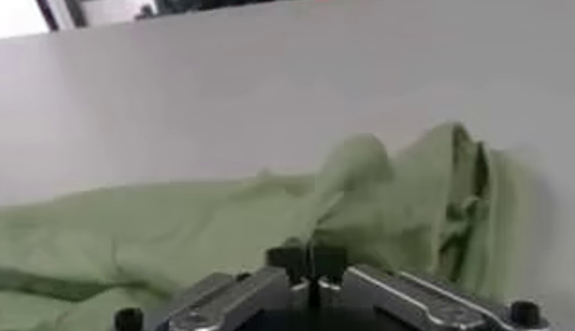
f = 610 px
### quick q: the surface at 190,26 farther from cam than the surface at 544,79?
yep

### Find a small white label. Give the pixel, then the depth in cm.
not in the image

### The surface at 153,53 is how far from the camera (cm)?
approx. 66.0 centimetres

